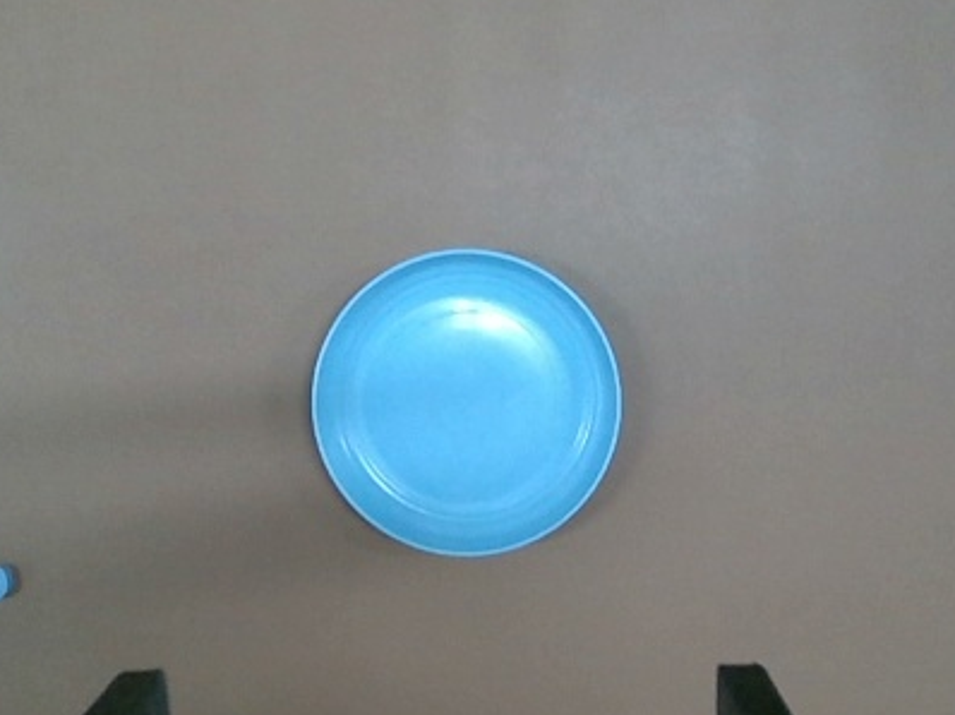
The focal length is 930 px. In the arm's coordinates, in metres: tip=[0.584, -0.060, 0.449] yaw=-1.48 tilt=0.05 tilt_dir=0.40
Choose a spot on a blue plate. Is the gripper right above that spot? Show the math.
Blue plate: pixel (466, 404)
Where the gripper would land: (493, 383)
Offset right in the image ≈ -0.017 m
Offset up in the image ≈ -0.013 m
Image right, in the arm's axes = (cos(yaw), sin(yaw)) = (cos(-1.48), sin(-1.48)) = (0.091, -0.996)
Image up, in the arm's axes = (-sin(yaw), cos(yaw)) = (0.996, 0.091)
Move = offset right * image right + offset up * image up = -0.017 * (0.091, -0.996) + (-0.013) * (0.996, 0.091) = (-0.014, 0.016) m
Target = tip + move = (0.584, -0.060) + (-0.014, 0.016) = (0.570, -0.044) m
Length of the move = sqrt((-0.014)^2 + 0.016^2) = 0.021 m
Lined up (within 0.02 m)? 0.021 >= 0.02, so no
